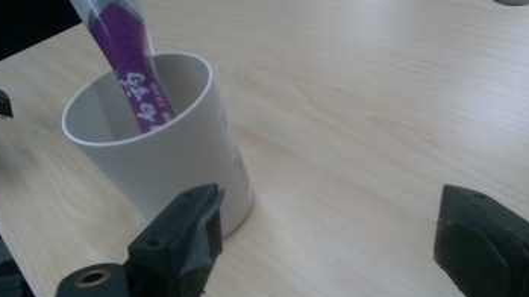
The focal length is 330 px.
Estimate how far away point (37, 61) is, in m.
0.45
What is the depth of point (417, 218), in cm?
20.6
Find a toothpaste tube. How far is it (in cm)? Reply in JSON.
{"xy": [112, 17], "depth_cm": 14.9}
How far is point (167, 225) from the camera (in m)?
0.08
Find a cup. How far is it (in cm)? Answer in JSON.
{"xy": [165, 161], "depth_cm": 15.3}
